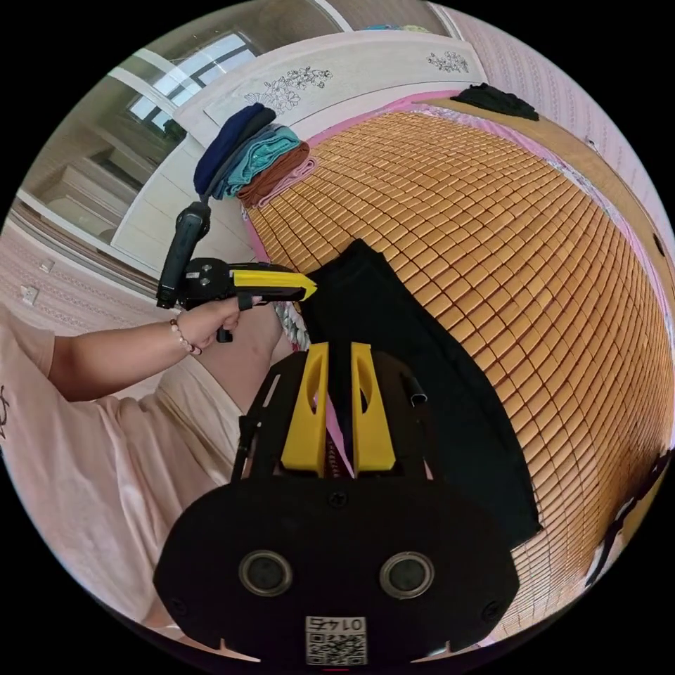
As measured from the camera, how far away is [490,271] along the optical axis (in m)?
0.219

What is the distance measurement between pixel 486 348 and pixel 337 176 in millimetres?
503

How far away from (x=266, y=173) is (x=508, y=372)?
26.80 inches

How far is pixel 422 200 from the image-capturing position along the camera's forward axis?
289 millimetres

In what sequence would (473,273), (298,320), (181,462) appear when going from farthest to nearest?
(298,320) > (473,273) > (181,462)

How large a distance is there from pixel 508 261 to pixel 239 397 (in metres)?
0.459

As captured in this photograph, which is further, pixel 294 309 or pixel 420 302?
pixel 294 309

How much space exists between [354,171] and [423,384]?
502 mm

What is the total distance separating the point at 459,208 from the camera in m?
0.257

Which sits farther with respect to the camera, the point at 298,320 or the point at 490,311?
the point at 298,320

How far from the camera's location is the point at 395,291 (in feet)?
0.852

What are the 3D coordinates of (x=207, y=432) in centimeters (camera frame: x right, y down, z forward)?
(-18.6, 12.2, 22.7)

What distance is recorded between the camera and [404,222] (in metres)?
0.285

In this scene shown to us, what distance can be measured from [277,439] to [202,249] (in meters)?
1.385

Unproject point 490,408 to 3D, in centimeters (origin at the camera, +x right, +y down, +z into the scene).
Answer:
(17.6, 7.4, 18.3)

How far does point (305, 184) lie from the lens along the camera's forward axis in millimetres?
436

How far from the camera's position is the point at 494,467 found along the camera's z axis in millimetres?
175

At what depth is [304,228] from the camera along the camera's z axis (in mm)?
372

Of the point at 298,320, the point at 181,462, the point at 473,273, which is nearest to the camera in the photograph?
the point at 181,462

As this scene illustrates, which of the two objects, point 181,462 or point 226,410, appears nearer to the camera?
point 181,462

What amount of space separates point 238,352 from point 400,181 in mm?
470

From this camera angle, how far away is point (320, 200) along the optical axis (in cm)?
38.4

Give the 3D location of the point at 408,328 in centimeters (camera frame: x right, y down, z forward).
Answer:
(8.7, -2.2, 24.2)
